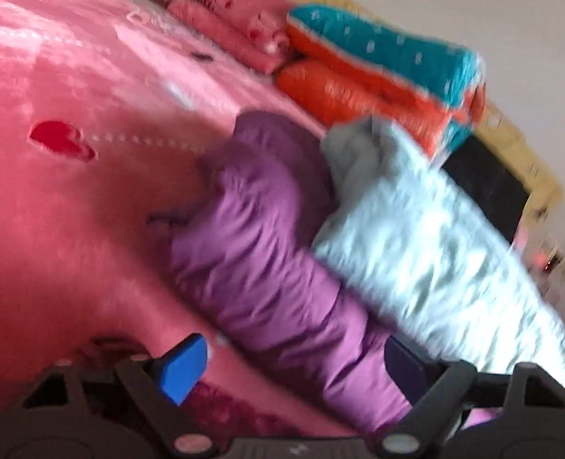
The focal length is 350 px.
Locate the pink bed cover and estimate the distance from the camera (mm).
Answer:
(40, 192), 170 mm

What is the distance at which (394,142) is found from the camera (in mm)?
224

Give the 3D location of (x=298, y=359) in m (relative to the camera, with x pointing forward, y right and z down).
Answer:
(0.172, 0.008, 0.066)

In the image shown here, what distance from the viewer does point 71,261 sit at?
15.4 cm

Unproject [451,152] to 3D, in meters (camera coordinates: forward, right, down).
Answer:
(1.062, 0.556, -0.266)

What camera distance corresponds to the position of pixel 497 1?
1.17m

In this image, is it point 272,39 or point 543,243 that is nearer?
point 272,39

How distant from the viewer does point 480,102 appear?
3.611 feet

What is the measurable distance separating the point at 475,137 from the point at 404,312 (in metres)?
1.20

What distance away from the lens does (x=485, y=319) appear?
0.611ft

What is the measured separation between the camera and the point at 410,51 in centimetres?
84.4

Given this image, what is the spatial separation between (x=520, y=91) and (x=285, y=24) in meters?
1.05

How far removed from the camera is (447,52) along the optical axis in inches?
31.21

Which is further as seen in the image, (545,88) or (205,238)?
(545,88)

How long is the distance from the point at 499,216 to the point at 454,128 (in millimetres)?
328

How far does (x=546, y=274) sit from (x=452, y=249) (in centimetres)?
158.9

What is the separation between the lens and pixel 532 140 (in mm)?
1241

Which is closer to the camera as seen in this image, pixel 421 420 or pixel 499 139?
pixel 421 420

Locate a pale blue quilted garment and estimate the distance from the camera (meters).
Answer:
(433, 248), 0.185 meters
